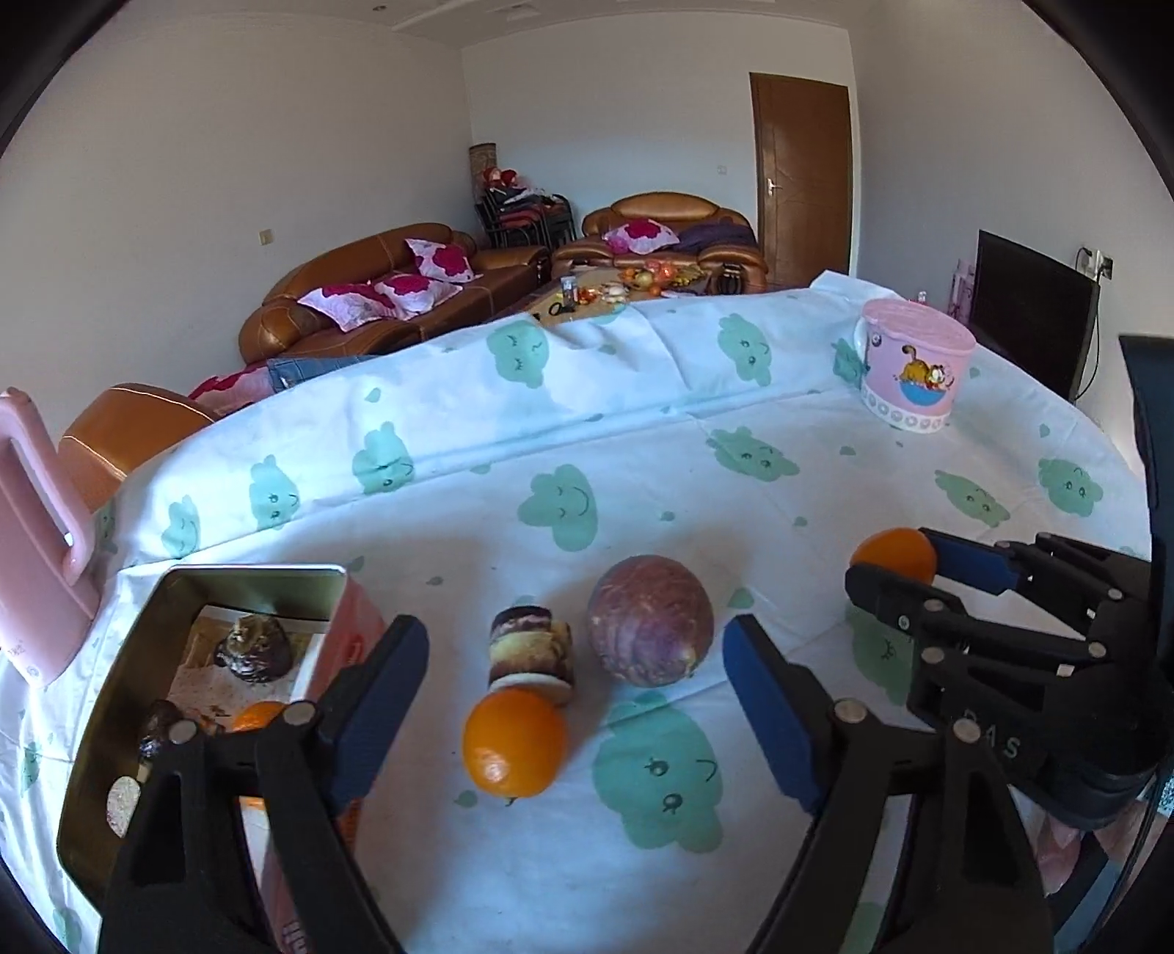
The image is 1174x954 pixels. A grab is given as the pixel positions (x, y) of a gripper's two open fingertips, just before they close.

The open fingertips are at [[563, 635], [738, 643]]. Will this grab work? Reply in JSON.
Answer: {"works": true}

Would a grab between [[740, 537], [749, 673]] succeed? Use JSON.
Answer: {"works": false, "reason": "misses"}

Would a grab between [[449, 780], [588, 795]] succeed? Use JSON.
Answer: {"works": true}

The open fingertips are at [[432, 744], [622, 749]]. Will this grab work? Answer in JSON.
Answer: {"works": true}

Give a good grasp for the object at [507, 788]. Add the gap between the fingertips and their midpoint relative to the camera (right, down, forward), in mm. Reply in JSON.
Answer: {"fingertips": [[462, 706], [604, 716]], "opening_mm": 55, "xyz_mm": [-16, 78, 154]}

